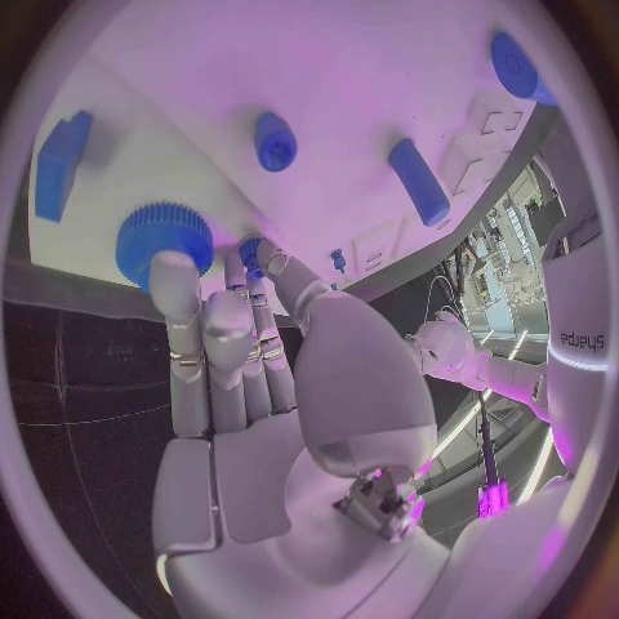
Q1. Please tell me the depth of the spot at pixel column 159, row 424 as seen from the camera. Report lengths in metres. Tell me briefly.
A1. I'd say 0.449 m.

Q2. Where along the depth axis is the spot at pixel column 223, row 200, counting from the camera? Report lengths in metres. Tell me briefly.
A2. The depth is 0.084 m.

Q3. How far is the spot at pixel column 160, row 338 away from the spot at pixel column 169, row 427? Report lengths in metres. Tell me briefly.
A3. About 0.281 m apart.

Q4. whats closer to the camera the spot at pixel column 325, row 262 or the spot at pixel column 326, row 276
Tell me briefly.
A4. Going with the spot at pixel column 325, row 262.

Q5. What is the distance between the camera and the spot at pixel column 401, row 142? Report lengths in metres. Tell me briefly.
A5. Its depth is about 0.068 m.

